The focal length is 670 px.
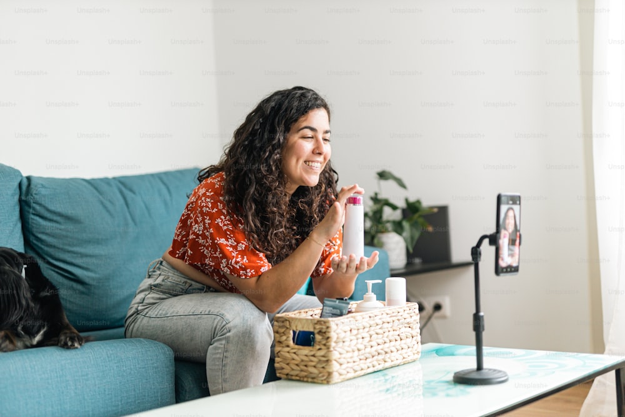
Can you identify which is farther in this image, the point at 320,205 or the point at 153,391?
the point at 320,205

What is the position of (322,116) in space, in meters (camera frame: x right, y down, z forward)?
(0.03, -0.24, 1.77)

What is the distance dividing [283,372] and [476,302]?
42 centimetres

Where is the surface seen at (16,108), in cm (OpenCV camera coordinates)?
(-105, -36, 239)

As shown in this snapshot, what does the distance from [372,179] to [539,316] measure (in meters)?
0.91

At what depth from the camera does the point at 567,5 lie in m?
2.58

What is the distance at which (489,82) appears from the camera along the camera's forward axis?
2.74 meters

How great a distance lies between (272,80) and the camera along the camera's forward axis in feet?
10.4

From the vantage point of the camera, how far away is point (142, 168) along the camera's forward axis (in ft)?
9.33

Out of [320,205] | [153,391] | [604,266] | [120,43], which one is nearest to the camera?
[153,391]

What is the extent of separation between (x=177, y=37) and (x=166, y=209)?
107cm

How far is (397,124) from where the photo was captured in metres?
2.94

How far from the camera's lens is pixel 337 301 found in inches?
54.9

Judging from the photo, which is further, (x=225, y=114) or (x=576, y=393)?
(x=225, y=114)

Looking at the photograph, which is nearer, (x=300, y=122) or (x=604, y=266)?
(x=300, y=122)

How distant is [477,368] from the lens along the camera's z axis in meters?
1.33

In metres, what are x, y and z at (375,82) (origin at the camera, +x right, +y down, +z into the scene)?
(0.28, -0.56, 2.97)

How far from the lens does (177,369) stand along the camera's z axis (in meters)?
1.66

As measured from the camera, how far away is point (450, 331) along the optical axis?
284 centimetres

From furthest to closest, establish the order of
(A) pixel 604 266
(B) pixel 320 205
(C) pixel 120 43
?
(C) pixel 120 43 → (A) pixel 604 266 → (B) pixel 320 205

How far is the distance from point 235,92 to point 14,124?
1106mm

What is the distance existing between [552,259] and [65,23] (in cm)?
209

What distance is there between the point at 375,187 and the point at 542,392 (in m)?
1.84
